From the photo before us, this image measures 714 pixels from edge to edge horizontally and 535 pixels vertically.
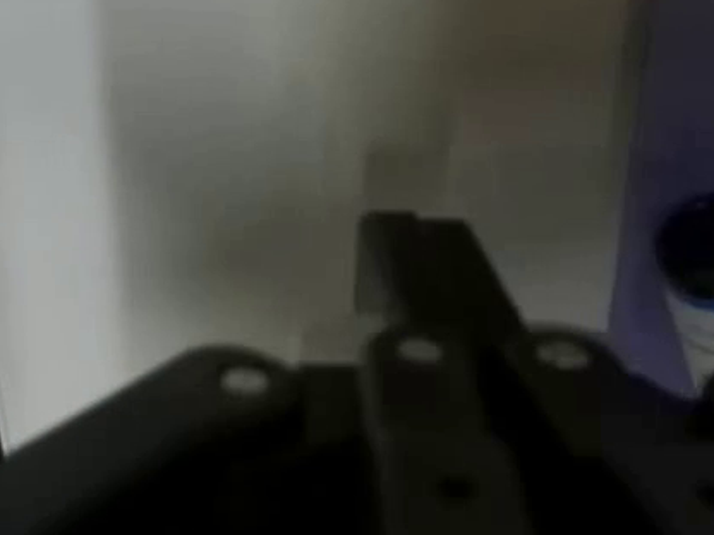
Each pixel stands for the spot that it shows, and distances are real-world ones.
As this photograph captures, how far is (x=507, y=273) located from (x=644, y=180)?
1.16 inches

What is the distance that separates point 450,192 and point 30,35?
0.08 metres

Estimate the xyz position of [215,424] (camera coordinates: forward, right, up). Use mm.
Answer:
(114, -13, -14)

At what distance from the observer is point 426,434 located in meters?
0.11

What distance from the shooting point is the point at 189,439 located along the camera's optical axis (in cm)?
11.1

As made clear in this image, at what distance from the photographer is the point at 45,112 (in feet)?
0.68

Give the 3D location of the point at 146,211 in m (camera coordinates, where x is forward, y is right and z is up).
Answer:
(0.220, -0.037, 0.010)

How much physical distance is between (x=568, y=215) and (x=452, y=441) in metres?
0.12

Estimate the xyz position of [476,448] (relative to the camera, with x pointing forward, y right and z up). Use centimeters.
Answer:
(10.7, 0.9, -1.5)

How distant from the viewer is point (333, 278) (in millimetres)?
233

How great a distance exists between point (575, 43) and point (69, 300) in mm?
101

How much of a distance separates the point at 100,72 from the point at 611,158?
0.09m

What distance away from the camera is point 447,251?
0.16 meters

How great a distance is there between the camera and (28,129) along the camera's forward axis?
0.682ft

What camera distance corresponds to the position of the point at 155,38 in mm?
199

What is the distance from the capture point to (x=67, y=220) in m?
0.22

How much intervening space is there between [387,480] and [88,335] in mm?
146

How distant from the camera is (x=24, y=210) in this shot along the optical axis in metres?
0.22
